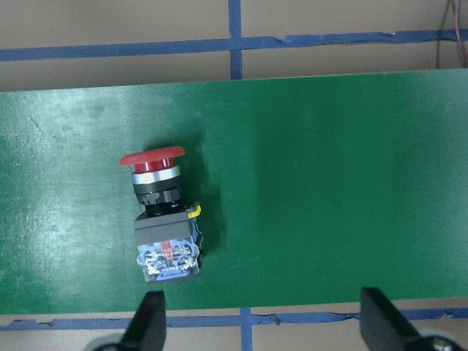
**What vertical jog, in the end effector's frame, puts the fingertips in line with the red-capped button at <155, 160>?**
Up: 61mm

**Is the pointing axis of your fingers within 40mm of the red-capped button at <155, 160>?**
No

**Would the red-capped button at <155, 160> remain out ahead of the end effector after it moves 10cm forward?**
No

